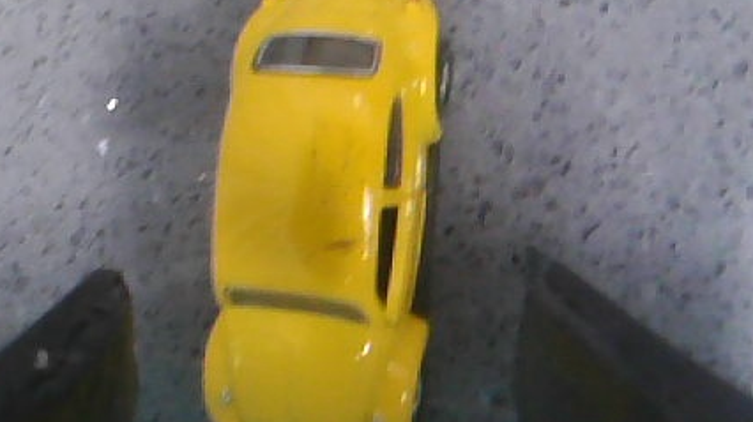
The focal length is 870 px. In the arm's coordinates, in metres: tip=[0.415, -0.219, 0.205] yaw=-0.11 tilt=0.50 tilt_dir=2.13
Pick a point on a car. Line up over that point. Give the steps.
Car: pixel (342, 66)
Spot straight below the gripper: (403, 300)
Gap right in the image ≈ -0.012 m
Gap up in the image ≈ 0.046 m
Image right, in the arm's axes = (cos(yaw), sin(yaw)) = (cos(-0.11), sin(-0.11)) = (0.994, -0.110)
Image up, in the arm's axes = (-sin(yaw), cos(yaw)) = (0.110, 0.994)
Move = gap right · image right + gap up · image up = -0.012 · (0.994, -0.110) + 0.046 · (0.110, 0.994) = (-0.007, 0.047) m
Target = tip + move = (0.415, -0.219) + (-0.007, 0.047) = (0.408, -0.172) m
Distance to move = √((-0.007)² + 0.047²) = 0.048 m
Lined up to begin with (within 0.02 m)? 0.048 ≥ 0.02, so no
